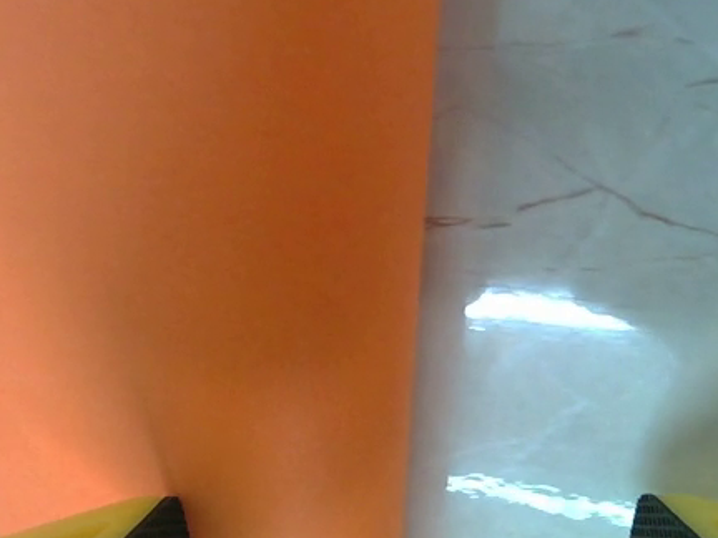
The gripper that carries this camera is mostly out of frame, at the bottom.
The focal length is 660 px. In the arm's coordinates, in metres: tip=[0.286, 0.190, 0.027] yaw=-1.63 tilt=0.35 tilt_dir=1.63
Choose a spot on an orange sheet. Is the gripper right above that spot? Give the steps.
Orange sheet: at (152, 93)
Where the gripper would land: (442, 449)
Error right in the image ≈ -0.032 m
Error up in the image ≈ 0.059 m
Image right, in the arm's axes = (cos(yaw), sin(yaw)) = (cos(-1.63), sin(-1.63)) = (-0.059, -0.998)
Image up, in the arm's axes = (-sin(yaw), cos(yaw)) = (0.998, -0.059)
Move = error right * image right + error up * image up = -0.032 * (-0.059, -0.998) + 0.059 * (0.998, -0.059) = (0.061, 0.028) m
New position = tip + move = (0.286, 0.190) + (0.061, 0.028) = (0.347, 0.218) m
Length of the move = sqrt(0.061^2 + 0.028^2) = 0.067 m
Lined up (within 0.02 m)? 0.067 >= 0.02, so no
